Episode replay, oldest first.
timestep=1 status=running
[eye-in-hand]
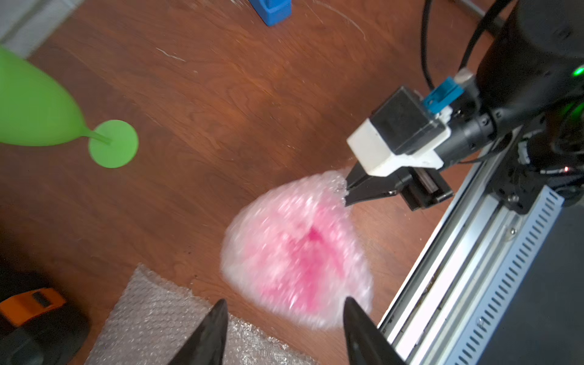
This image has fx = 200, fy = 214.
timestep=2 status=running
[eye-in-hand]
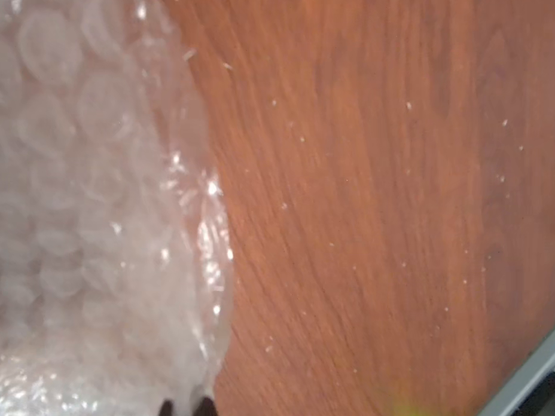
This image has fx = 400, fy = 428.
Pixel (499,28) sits nineteen centimetres from the camera.
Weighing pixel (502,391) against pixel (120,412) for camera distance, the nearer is pixel (120,412).
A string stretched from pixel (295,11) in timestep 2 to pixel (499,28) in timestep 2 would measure eleven centimetres.
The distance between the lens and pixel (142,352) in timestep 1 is thirty centimetres.
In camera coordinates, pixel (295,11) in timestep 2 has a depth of twelve centimetres.
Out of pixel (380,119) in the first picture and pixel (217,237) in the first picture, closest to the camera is pixel (380,119) in the first picture.
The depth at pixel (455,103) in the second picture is eighteen centimetres.
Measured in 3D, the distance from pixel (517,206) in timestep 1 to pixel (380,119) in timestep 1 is thirty-eight centimetres.
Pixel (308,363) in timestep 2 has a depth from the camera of seventeen centimetres.
